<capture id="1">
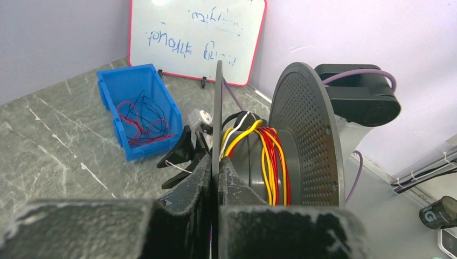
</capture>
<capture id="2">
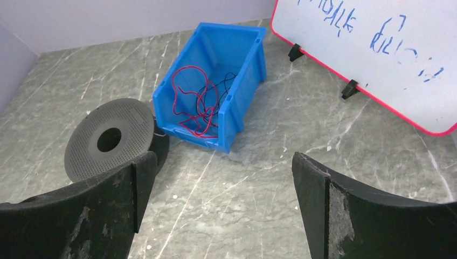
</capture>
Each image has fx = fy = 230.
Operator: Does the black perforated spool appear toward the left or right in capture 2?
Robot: left
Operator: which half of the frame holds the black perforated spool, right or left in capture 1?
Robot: right
